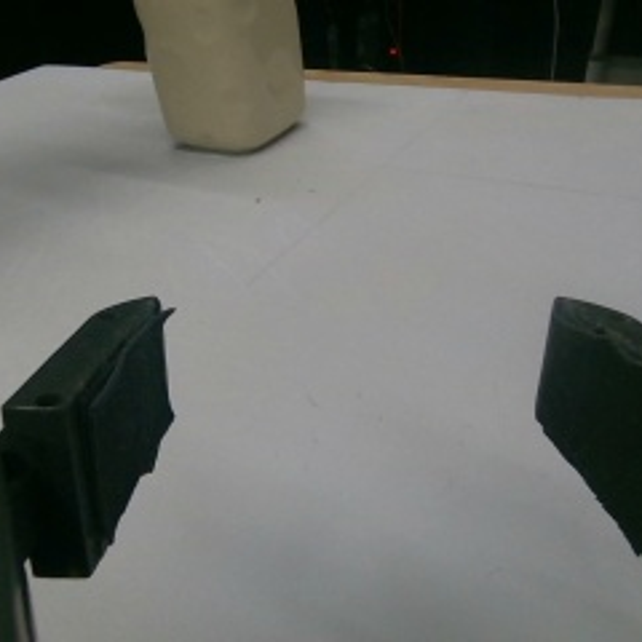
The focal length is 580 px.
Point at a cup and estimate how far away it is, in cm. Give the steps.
Pixel: (226, 68)
Edge pixels: (153, 77), (303, 77)
Size in pixels = 303 − 153 = 150 px
True size ≈ 9.6 cm
Depth = focal length × true size / size in pixels = 580 × 9.6 / 150 = 37.1 cm
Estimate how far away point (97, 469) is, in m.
0.073
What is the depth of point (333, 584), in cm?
14.4
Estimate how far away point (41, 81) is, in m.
0.615
